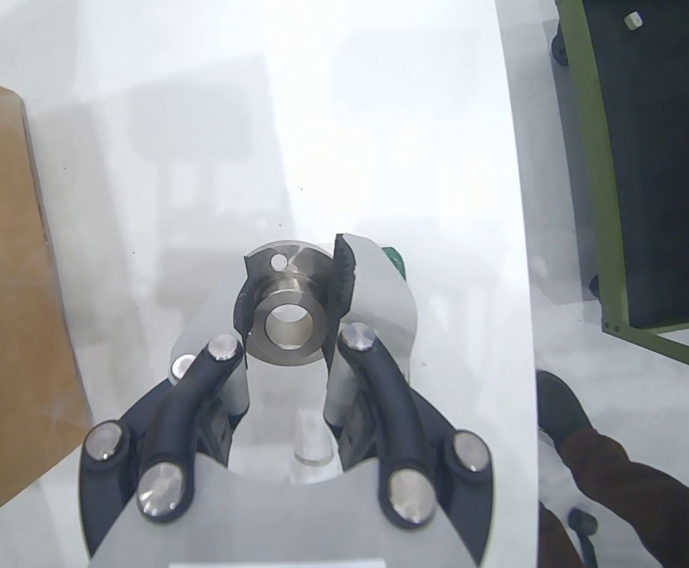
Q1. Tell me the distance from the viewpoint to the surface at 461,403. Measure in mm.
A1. 193

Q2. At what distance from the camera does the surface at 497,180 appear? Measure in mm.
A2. 176

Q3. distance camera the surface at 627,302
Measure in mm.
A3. 643

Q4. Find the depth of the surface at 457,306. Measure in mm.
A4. 186

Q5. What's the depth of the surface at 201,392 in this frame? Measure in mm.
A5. 73

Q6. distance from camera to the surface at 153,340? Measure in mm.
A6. 194

